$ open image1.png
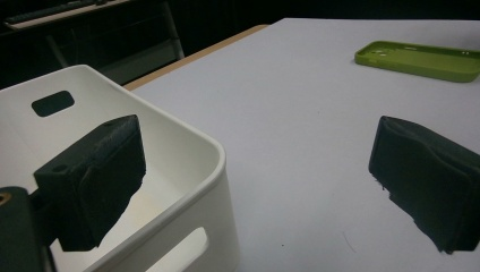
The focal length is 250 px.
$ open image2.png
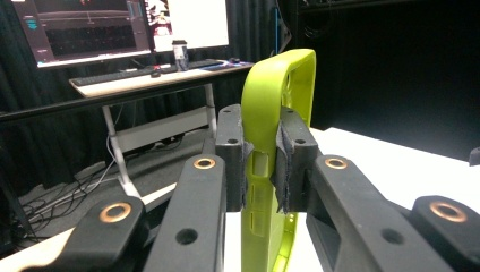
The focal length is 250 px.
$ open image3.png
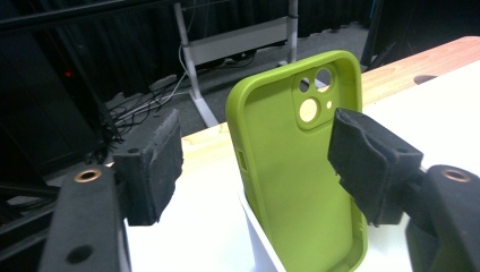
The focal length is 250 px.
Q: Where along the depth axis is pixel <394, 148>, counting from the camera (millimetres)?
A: 73
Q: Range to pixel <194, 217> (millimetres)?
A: 231
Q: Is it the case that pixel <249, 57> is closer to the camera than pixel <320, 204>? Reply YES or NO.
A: NO
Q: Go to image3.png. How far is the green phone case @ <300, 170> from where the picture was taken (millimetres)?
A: 138
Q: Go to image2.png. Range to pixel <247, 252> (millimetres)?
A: 117
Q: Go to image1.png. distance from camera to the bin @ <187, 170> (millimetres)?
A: 178
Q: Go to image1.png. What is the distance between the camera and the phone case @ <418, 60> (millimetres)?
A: 364
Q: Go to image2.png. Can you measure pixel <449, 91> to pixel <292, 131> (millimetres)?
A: 1185
